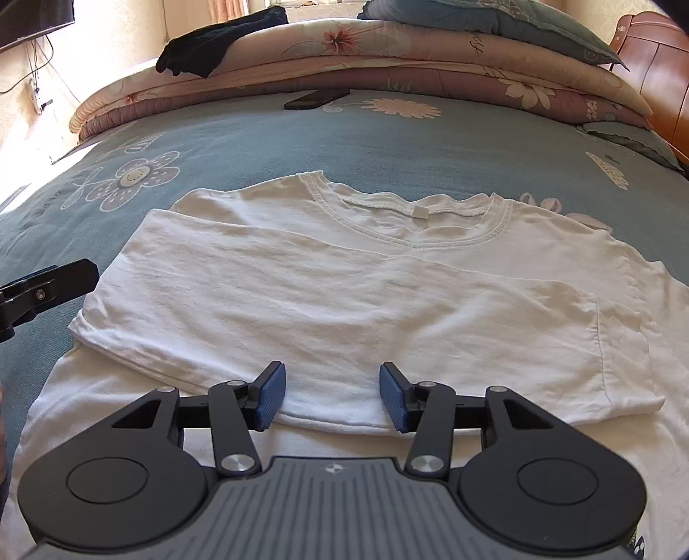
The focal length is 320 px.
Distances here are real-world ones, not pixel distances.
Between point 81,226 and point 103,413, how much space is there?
296mm

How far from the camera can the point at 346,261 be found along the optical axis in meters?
0.223

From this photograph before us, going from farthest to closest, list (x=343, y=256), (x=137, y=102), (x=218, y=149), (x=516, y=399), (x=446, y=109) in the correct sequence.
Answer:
(x=137, y=102)
(x=446, y=109)
(x=218, y=149)
(x=343, y=256)
(x=516, y=399)

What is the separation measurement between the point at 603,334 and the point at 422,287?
5.21 inches

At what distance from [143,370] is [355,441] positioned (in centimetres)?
12.7

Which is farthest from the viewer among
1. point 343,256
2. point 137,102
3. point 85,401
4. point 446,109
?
point 137,102

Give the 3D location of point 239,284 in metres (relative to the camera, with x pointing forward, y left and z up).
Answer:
(0.210, 0.064, 0.008)

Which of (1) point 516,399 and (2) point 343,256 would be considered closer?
(1) point 516,399

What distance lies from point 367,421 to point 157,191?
35.8 cm

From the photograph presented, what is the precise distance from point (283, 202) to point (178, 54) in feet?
2.251

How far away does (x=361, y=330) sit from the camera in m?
0.181

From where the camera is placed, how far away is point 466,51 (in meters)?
0.538

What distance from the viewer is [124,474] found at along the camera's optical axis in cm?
4.5

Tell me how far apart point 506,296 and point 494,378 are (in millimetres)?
63

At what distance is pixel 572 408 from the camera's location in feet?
0.426

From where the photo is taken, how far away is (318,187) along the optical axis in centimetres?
28.8

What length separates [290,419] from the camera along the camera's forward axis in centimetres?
14.5

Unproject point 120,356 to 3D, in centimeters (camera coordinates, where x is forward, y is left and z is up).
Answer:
(16.4, 13.2, -3.7)

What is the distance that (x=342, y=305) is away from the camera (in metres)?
0.195

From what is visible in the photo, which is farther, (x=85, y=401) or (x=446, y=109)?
(x=446, y=109)

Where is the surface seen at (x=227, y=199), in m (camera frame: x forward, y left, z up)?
(0.284, 0.101, 0.092)

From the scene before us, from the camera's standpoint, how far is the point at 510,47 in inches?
19.71

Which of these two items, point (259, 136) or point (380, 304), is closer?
point (380, 304)
